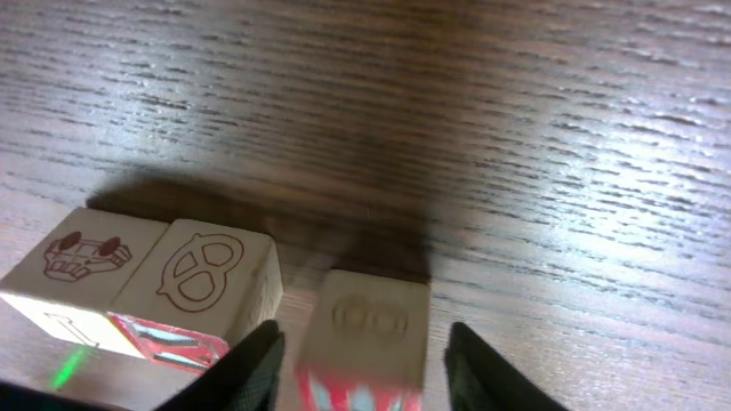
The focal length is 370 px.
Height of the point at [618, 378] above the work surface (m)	0.000
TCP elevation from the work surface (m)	0.018
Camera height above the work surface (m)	0.061
